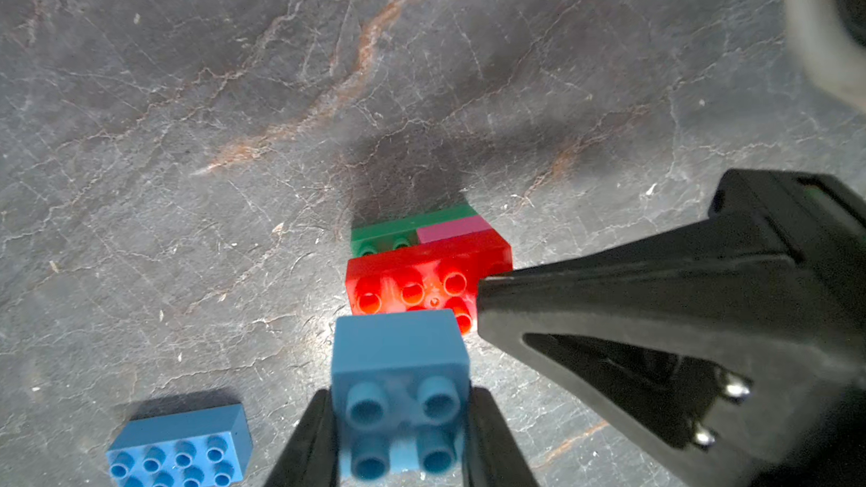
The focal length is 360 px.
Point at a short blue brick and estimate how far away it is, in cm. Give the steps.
Position in the image: (399, 366)
Edges: (331, 400), (470, 390)
Apparent size = √((470 − 331)² + (400 − 390)²) = 139 px
Actual size ≈ 3.2 cm
Distance from the camera = focal length × actual size / apparent size = 360 × 3.2 / 139 = 8.3 cm
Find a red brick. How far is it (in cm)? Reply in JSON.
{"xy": [411, 278], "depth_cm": 13.5}
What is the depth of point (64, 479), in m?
0.21
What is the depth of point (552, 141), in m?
0.18
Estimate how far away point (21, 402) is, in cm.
19.4
